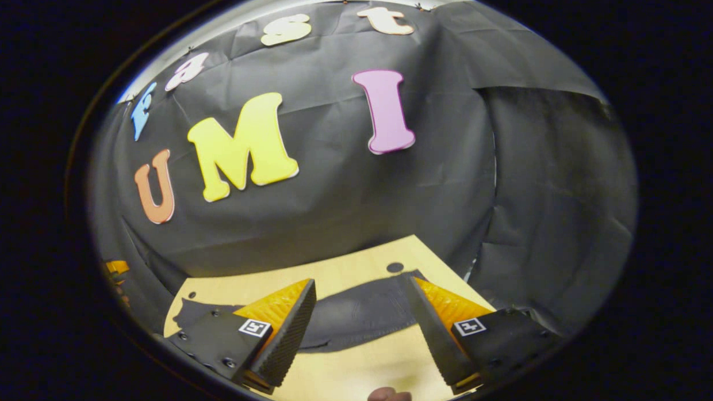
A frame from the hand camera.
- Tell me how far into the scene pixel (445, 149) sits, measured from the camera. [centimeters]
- ~59.6 cm.
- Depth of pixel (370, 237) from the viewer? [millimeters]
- ~617 mm.
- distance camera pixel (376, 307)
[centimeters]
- ~36.9 cm.
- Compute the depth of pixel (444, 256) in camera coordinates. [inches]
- ~28.8 in.
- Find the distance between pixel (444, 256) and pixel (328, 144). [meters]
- ~0.699 m.
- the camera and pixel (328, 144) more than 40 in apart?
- Nope.
